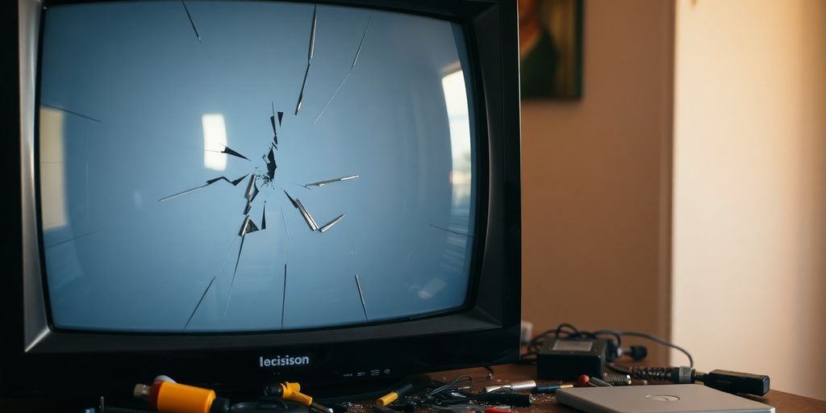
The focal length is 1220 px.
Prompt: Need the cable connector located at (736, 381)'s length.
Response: 2.7 inches

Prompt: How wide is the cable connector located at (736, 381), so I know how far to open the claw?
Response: 0.8 inches

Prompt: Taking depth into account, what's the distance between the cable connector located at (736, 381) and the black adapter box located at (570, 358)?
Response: 6.3 inches

